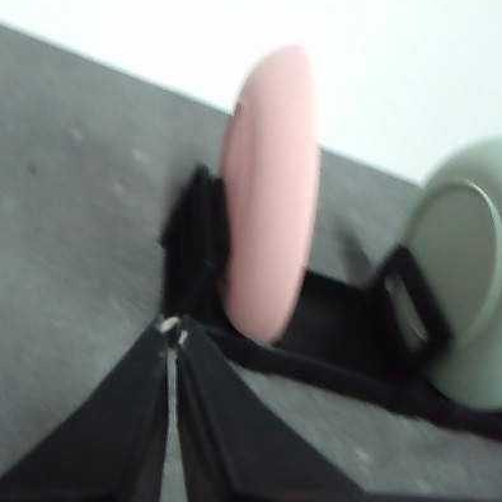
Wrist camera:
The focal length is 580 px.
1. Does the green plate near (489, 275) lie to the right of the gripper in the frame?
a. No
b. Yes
b
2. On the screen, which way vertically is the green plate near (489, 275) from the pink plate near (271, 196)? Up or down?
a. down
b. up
a
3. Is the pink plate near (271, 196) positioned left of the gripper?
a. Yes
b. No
b
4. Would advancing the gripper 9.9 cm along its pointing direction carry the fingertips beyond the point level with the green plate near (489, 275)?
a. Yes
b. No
b
